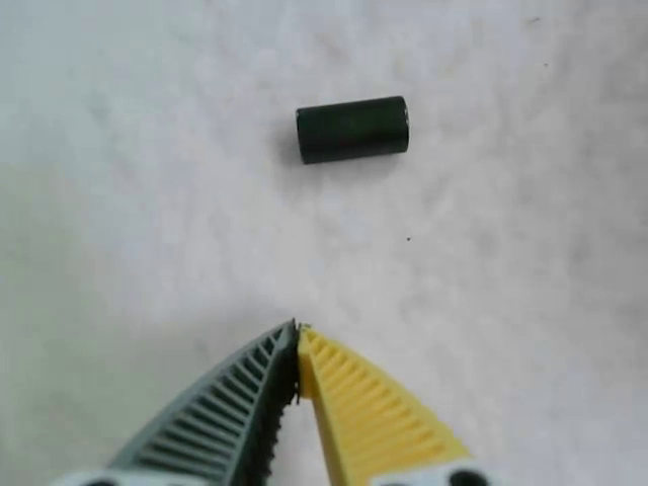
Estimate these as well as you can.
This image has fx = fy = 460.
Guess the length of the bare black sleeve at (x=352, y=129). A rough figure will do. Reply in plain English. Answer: Roughly 3 cm at its longest.
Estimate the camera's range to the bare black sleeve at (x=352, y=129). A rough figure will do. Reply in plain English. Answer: The camera is 14 cm from the bare black sleeve at (x=352, y=129).
